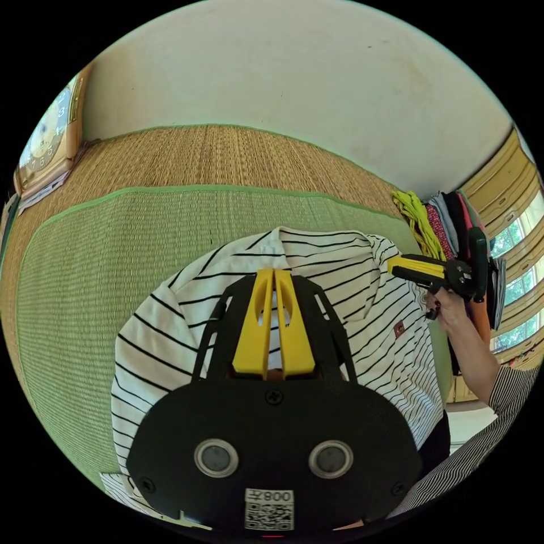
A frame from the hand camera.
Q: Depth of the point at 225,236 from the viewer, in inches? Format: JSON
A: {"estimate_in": 8.5}
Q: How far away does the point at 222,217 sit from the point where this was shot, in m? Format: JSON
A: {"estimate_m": 0.223}
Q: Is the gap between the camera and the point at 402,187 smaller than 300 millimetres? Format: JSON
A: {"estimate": false}
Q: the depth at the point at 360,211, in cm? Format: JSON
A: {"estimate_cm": 37.7}
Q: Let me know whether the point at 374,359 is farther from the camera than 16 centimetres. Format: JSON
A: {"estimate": true}
